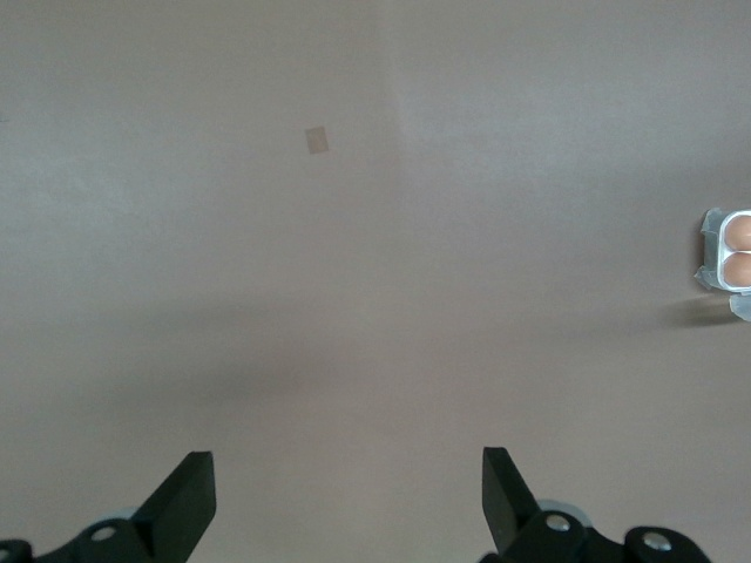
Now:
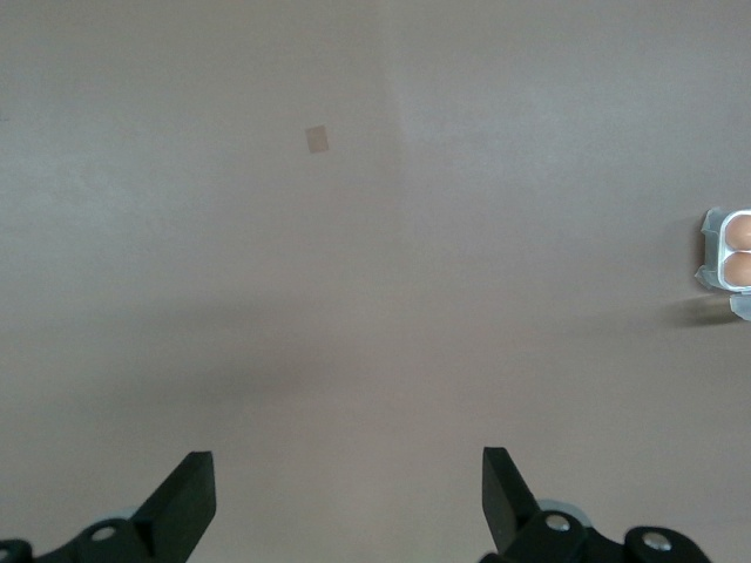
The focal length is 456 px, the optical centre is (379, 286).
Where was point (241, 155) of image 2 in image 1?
[240, 156]
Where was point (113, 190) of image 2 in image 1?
[113, 191]
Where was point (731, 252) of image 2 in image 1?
[731, 253]
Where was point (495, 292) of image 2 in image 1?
[495, 293]
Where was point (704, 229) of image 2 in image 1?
[704, 229]
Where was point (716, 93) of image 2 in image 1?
[715, 93]
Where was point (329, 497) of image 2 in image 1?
[329, 498]
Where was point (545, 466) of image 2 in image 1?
[544, 466]
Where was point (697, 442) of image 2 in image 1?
[697, 442]
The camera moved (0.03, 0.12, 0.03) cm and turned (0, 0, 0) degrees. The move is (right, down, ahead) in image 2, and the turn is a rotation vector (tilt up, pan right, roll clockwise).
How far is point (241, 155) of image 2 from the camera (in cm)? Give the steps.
Same point in image 1: (240, 156)
Lens distortion: small
With the camera's turn undone = (240, 156) rotated by (0, 0, 0) degrees = (240, 156)
Disparity in x = 240 − 241 = -1 px, too small to triangulate
Estimated depth ≈ 55.0 cm
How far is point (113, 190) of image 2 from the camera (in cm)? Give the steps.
Same point in image 1: (113, 191)
Lens distortion: small
With the camera's turn undone = (113, 191) rotated by (0, 0, 0) degrees = (113, 191)
Disparity in y = 191 − 190 = 1 px, too small to triangulate
Estimated depth ≈ 55.4 cm
